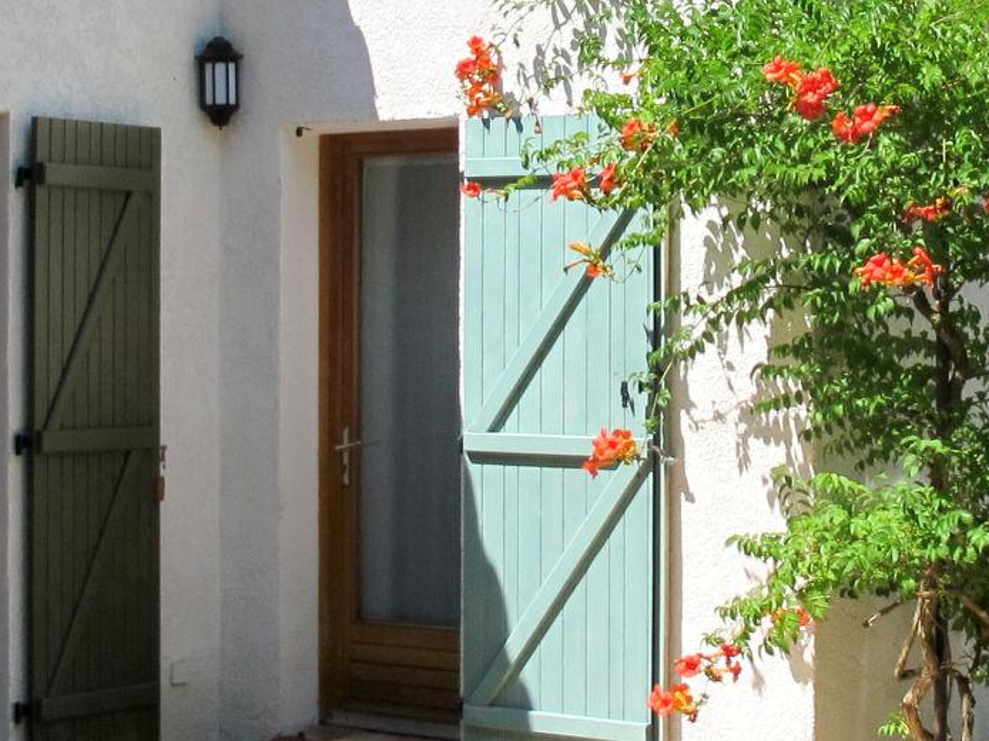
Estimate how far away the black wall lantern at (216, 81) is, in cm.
868.0
